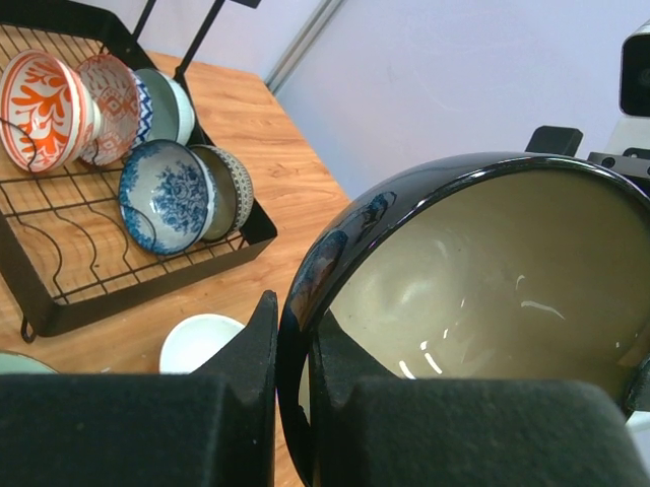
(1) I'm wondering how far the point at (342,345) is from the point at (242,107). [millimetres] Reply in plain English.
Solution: It comes to 794 mm.
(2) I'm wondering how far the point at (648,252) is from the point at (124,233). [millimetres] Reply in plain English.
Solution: It comes to 439 mm.
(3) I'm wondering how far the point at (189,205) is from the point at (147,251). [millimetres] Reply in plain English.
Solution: It comes to 67 mm.
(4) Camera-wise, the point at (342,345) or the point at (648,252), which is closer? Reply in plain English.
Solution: The point at (342,345) sits closer.
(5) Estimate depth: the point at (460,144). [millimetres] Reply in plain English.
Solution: Around 804 mm.
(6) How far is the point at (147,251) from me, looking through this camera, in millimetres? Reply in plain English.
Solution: The point at (147,251) sits about 465 mm away.
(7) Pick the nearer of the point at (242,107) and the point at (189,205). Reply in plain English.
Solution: The point at (189,205) is the nearer one.
